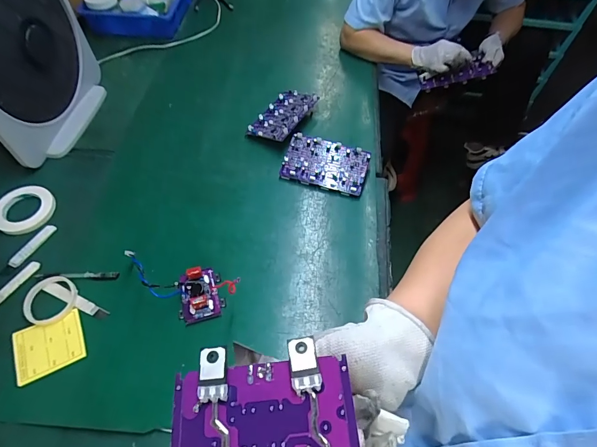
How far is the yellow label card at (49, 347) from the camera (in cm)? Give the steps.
Opposite edges: (14, 361), (83, 334)
Actual span across the view ≈ 12.9 cm
Span in pixels = √((83 − 14)² + (361 − 334)²) = 74 px
Focal length ≈ 370 px
Distance from the camera = focal length × actual span ÷ span in pixels = 370 × 12.9 ÷ 74 = 64.5 cm
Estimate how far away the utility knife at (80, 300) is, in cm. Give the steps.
Opposite edges: (47, 285), (105, 316)
Actual span across the view ≈ 12.2 cm
Span in pixels = √((105 − 47)² + (316 − 285)²) = 66 px
Distance from the camera = focal length × actual span ÷ span in pixels = 370 × 12.2 ÷ 66 = 68.4 cm
